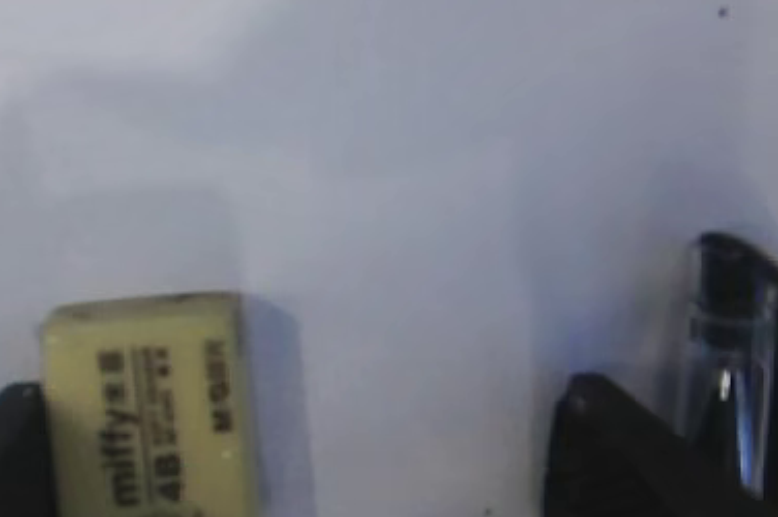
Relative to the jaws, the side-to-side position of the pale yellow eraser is 1.6 cm left.
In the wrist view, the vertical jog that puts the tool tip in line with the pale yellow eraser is 1.1 cm up.
